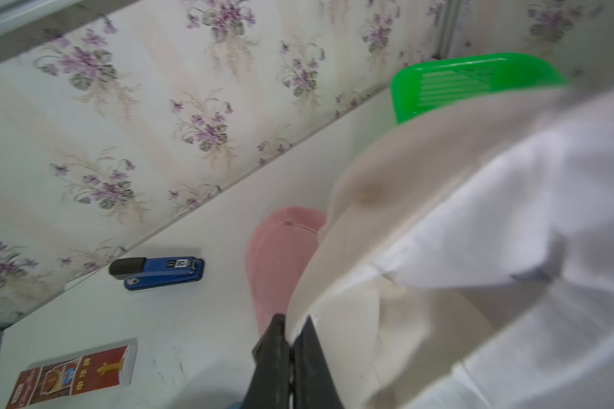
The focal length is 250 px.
With x increasing to the right across the image, is the x-coordinate of the red packet at 93,369 greater than that of the pink cap at 284,239?
No.

With pixel columns counted from the left edge, is the centre column minus the blue stapler's column negative or positive?
Positive.

From the viewpoint of someone facing the lens, which side is the pink cap at 284,239 on when compared to the blue stapler, left or right?
Left.

Splitting the image down the middle and listing items per half, on which half's list, right or left, does the green basket at 430,84 appear?
Right.

Measuring sideways from the red packet at 93,369, which edge of the frame, left or right, could a ruler reach in the shortest distance?
Left.

